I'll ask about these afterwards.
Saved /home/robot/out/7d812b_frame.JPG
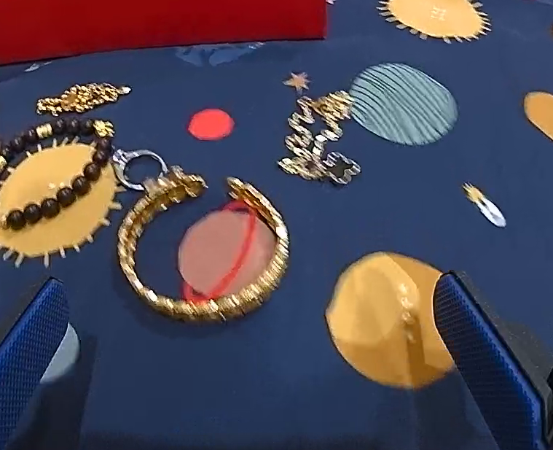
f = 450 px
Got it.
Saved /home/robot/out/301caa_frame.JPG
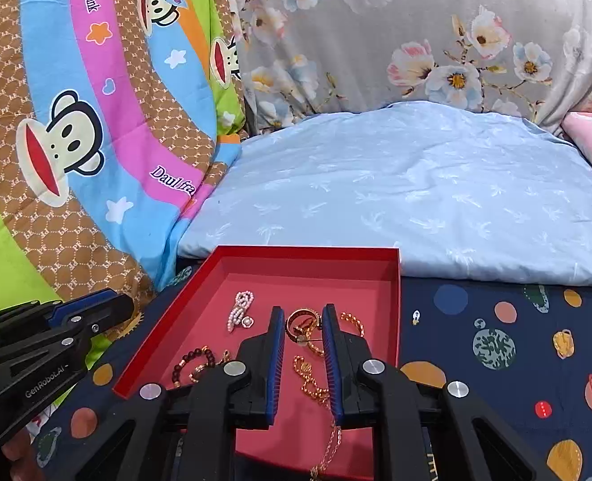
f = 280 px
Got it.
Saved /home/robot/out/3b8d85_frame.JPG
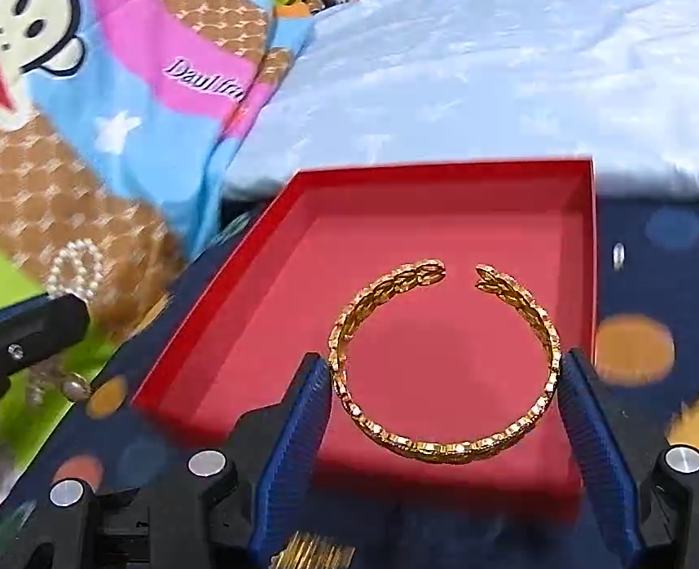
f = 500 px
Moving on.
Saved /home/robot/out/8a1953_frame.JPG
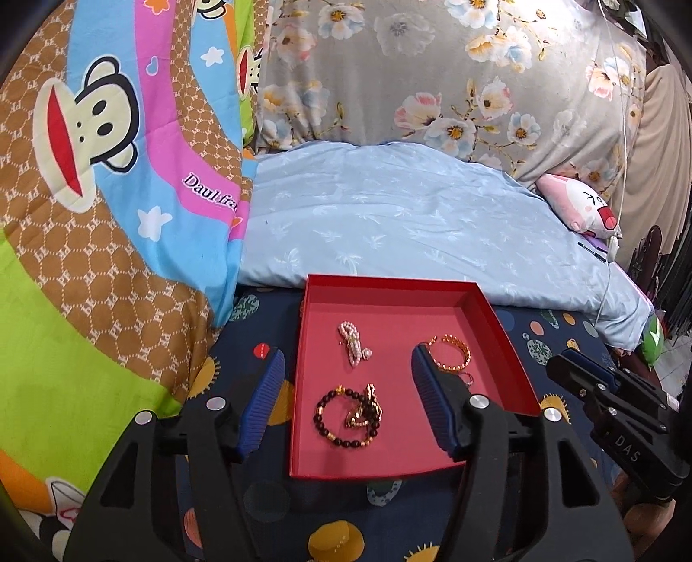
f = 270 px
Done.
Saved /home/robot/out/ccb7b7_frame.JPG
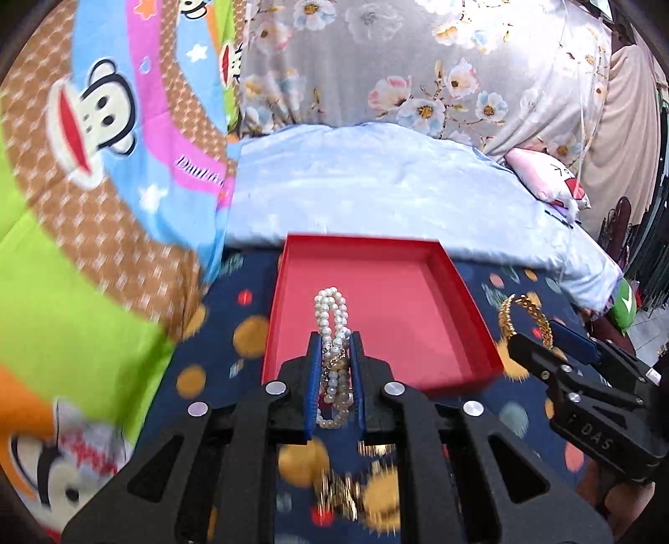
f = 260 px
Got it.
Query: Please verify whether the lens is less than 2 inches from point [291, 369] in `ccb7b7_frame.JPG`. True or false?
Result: false
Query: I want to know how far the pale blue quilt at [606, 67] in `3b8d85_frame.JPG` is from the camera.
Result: 17.5 inches
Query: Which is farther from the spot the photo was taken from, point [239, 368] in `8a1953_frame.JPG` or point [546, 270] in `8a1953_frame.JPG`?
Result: point [546, 270] in `8a1953_frame.JPG`
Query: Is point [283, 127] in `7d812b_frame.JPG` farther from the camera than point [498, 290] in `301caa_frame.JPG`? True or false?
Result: false
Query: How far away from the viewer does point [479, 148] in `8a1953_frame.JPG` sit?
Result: 36.5 inches
